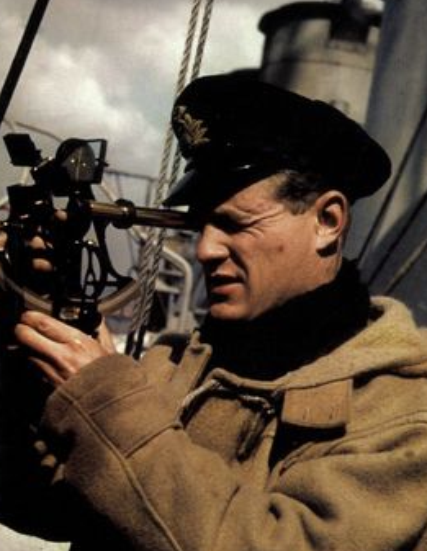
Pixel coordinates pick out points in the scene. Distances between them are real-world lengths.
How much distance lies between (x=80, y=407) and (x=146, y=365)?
537 mm

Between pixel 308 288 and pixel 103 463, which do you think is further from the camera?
pixel 308 288

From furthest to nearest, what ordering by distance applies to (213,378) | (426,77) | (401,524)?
(426,77) → (213,378) → (401,524)

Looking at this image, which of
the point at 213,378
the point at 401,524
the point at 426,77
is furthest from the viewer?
the point at 426,77

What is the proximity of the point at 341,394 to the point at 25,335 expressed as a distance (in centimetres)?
53

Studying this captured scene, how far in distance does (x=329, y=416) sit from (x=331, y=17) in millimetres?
12996

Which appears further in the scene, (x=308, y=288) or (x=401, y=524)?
(x=308, y=288)

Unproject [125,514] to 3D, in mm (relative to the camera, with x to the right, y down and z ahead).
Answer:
(-133, 360, 1504)

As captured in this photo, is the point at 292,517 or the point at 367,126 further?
the point at 367,126

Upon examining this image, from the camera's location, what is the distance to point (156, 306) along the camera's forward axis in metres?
2.26

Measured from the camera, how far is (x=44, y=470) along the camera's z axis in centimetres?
178

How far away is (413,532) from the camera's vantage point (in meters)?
1.50

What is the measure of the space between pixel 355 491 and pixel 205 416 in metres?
0.39

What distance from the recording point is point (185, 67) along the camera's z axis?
2656 millimetres

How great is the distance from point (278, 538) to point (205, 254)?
58cm

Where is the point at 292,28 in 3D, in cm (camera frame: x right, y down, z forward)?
(112, -352, 1437)

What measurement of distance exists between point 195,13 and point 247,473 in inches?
56.0

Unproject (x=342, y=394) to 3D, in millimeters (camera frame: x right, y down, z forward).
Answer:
(215, 199, 1656)

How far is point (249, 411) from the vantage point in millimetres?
1753

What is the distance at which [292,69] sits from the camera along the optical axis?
1427cm

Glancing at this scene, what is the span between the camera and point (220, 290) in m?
1.84

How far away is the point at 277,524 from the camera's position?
1.50 meters

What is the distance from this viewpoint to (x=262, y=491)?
1.60 m
